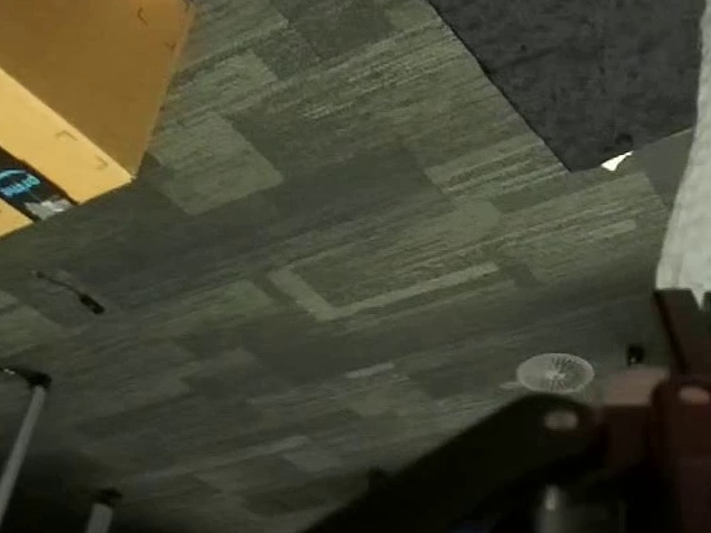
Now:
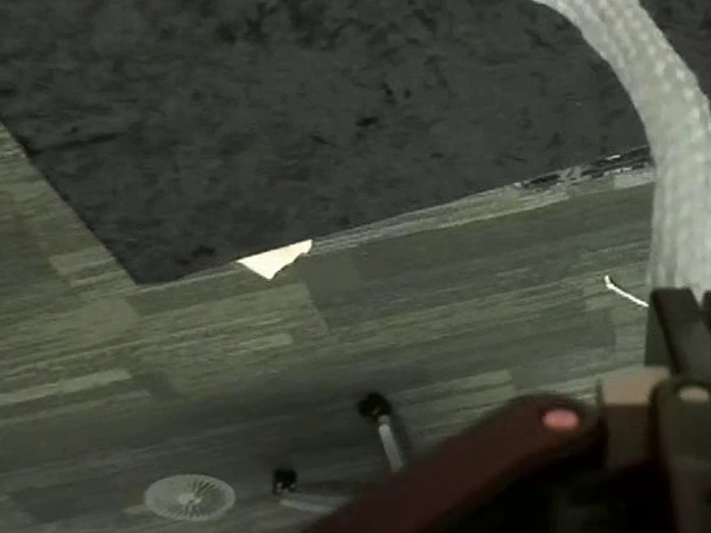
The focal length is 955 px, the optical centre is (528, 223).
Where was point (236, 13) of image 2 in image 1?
out of view
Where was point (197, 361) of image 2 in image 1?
[553, 251]
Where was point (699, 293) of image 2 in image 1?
on the gripper
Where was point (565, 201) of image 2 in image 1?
out of view
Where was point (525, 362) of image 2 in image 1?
out of view
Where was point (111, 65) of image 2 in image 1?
out of view
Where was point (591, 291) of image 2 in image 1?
out of view
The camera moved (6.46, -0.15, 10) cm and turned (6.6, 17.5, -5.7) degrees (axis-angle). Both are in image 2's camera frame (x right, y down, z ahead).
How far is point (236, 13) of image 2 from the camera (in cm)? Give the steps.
Match in image 1: out of view, so can't triangulate
Depth ≈ 52.7 cm
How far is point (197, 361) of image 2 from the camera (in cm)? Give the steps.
Match in image 1: (553, 251)
Lens distortion: small
Corrected for the turn = (553, 251) rotated by (-6.6, -17.5, 5.7) degrees = (244, 353)
Disparity in x = 244 − 197 = 47 px
Pixels from centre = 244 − 528 = -284 px
Depth = (focal length × move right − pixels from centre × move ahead) ÷ disparity = (955 × 6.46 − (-284) × 10) ÷ 47 = (6169.3 − (-2840)) ÷ 47 = 9009.3 ÷ 47 = 191.7 cm
